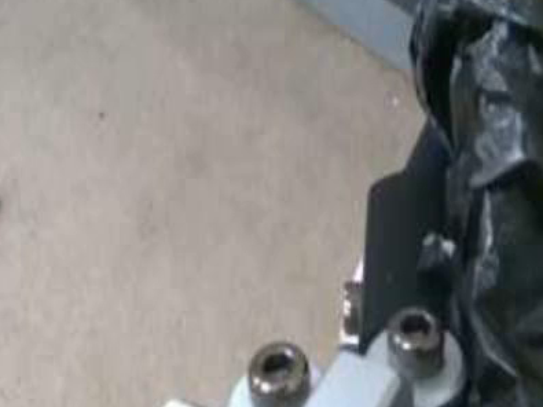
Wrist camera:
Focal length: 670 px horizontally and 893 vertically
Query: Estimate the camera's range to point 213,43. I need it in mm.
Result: 833 millimetres.
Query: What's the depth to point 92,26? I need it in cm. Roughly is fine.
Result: 95 centimetres.
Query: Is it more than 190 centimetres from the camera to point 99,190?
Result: No.
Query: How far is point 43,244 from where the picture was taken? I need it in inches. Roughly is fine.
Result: 31 inches.
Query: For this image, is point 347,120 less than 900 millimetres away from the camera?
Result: Yes.
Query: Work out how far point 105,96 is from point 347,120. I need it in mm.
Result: 336 millimetres.
